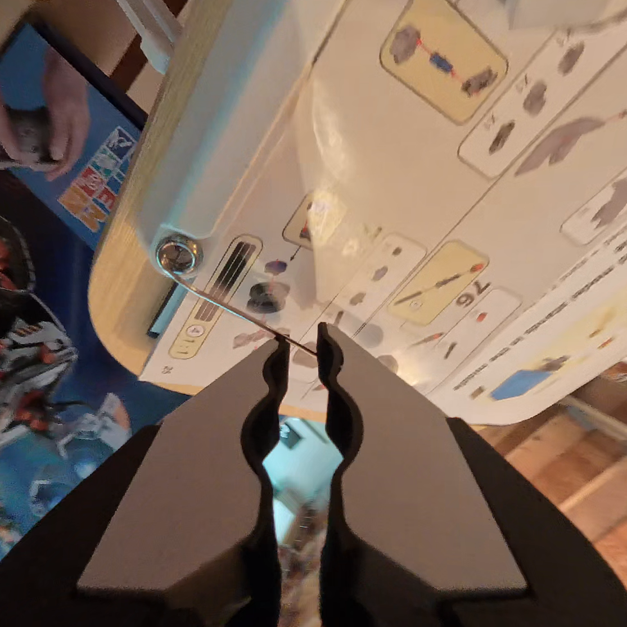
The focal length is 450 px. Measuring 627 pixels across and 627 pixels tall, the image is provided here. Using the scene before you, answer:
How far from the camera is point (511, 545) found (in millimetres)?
66

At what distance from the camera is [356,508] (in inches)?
2.81

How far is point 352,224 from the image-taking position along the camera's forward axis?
0.136 meters

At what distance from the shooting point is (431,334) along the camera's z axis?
0.600ft

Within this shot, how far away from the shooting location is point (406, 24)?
102mm

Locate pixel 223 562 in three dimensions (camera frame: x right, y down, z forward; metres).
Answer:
(-0.013, 0.037, 0.062)

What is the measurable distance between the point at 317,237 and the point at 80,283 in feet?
0.506

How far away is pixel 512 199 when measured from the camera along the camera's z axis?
0.144 metres

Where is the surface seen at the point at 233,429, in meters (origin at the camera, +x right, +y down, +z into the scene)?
(-0.016, 0.024, 0.089)

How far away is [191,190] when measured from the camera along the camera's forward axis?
0.342ft

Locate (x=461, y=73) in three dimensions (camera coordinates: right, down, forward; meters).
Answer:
(0.033, -0.052, 0.113)

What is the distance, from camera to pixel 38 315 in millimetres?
233

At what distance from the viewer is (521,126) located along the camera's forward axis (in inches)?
4.99
